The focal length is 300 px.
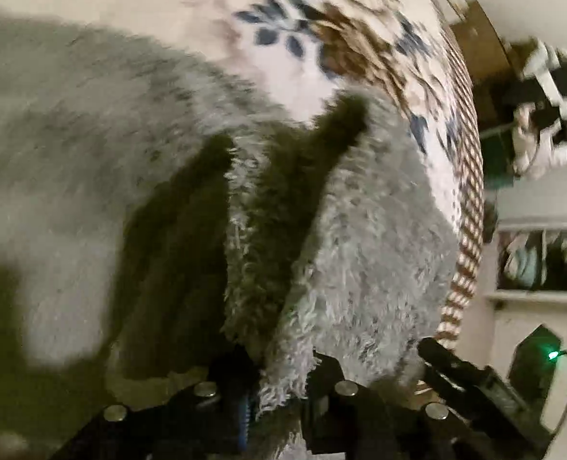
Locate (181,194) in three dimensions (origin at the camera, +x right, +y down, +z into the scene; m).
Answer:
(-0.056, -0.020, 0.158)

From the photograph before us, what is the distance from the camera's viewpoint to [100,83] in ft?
0.418

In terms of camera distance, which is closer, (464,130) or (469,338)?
(464,130)

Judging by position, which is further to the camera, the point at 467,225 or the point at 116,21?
the point at 467,225

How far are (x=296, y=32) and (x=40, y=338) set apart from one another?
0.304m

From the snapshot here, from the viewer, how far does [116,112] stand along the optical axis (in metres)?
0.132

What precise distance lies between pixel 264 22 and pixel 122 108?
15.9 centimetres

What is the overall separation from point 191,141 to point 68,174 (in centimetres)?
7.2

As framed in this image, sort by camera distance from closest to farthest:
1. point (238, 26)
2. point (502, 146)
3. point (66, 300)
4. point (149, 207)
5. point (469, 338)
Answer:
point (66, 300) < point (149, 207) < point (238, 26) < point (502, 146) < point (469, 338)

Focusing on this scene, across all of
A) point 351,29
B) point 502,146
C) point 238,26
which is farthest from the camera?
point 502,146

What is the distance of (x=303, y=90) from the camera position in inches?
9.32

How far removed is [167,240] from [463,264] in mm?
465

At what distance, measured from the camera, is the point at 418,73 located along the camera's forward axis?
1.211ft

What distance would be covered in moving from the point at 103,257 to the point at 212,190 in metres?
0.070

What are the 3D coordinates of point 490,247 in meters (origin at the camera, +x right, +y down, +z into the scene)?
(1.760, 0.107, 2.087)

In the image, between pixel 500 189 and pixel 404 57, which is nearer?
pixel 404 57

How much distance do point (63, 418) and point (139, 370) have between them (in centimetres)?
5.7

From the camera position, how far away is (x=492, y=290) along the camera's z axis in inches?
80.61

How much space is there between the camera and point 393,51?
1.098 feet

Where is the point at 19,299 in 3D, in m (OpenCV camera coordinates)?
(-0.128, 0.030, 0.099)

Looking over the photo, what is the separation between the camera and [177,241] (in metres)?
0.149

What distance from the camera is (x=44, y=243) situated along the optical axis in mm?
110

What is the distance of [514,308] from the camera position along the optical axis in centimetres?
214.2
